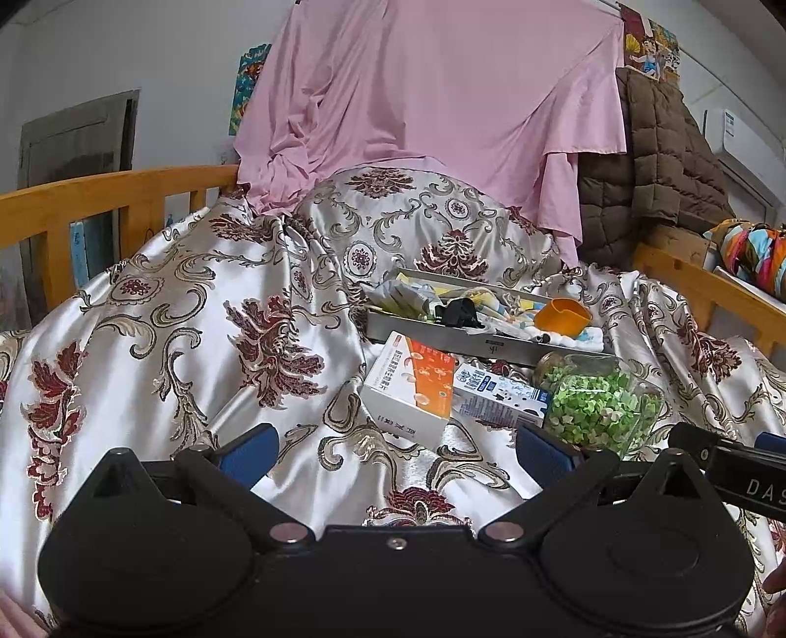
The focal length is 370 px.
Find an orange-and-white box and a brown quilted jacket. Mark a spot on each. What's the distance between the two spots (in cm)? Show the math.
Orange-and-white box: at (407, 388), depth ≈ 30.4 cm
Brown quilted jacket: at (667, 178), depth ≈ 65.9 cm
Difference across the image ≈ 78.6 cm
Depth difference = 65.9 - 30.4 = 35.5 cm
Straight-line distance = sqrt(difference across the image^2 + depth difference^2) = sqrt(78.6^2 + 35.5^2) = 86.2 cm
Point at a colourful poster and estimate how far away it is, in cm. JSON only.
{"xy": [252, 61], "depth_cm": 96.3}
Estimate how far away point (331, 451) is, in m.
0.240
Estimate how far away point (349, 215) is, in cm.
72.9
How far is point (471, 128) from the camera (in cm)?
105.8
